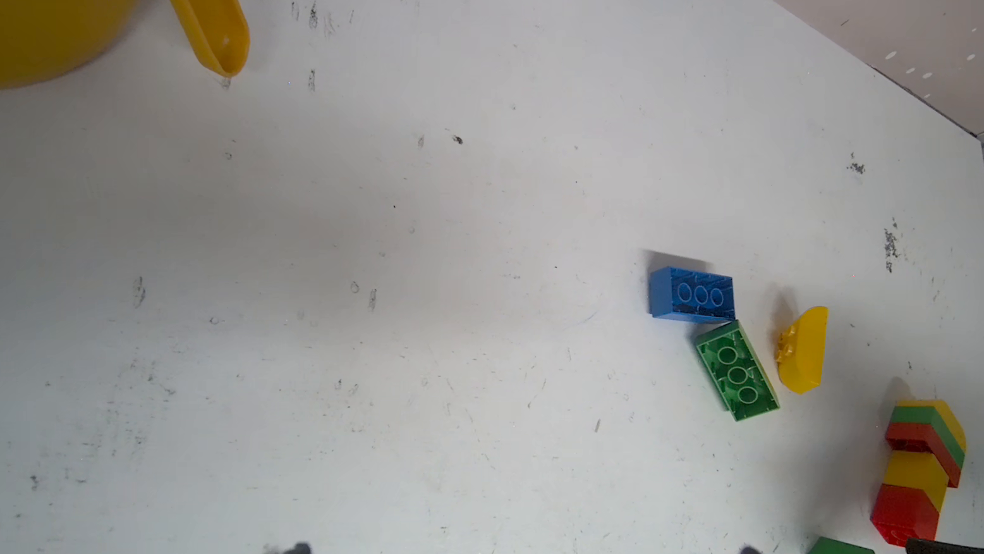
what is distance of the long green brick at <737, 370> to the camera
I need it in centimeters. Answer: 31.7 cm
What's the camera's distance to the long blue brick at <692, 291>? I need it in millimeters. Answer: 304 mm
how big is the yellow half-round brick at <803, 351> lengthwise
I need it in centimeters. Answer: 6.1 cm
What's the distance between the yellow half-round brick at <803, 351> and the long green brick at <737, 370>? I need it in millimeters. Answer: 70 mm
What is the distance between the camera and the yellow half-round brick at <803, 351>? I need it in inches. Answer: 13.4 in
